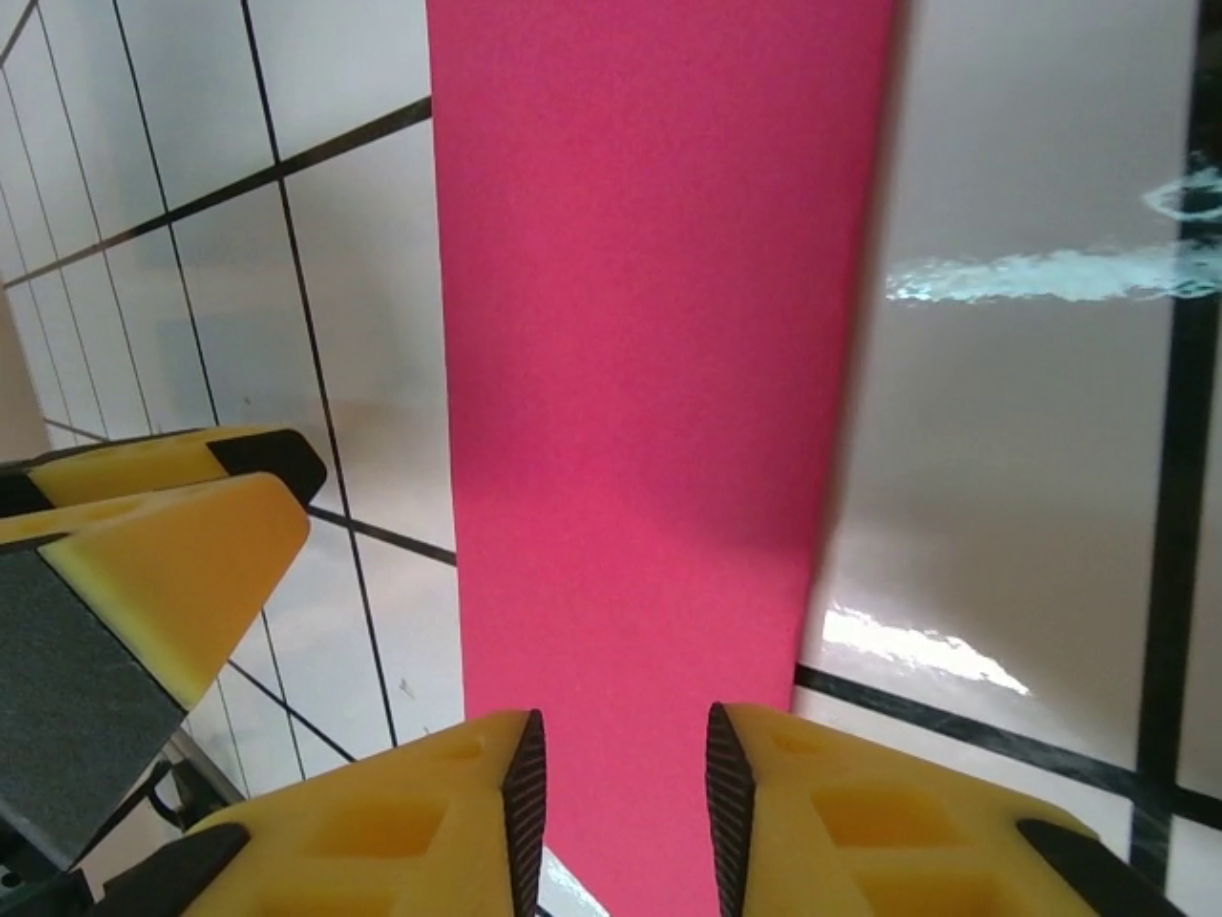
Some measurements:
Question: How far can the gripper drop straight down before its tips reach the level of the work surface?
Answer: 0.038m

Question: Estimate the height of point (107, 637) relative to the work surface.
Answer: 0.076m

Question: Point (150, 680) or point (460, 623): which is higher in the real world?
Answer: Point (150, 680)

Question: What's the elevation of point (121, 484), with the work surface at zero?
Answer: 0.057m

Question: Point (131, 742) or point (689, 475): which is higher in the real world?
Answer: Point (131, 742)

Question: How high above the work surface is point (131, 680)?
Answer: 0.075m

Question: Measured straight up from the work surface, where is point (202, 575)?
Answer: 0.060m

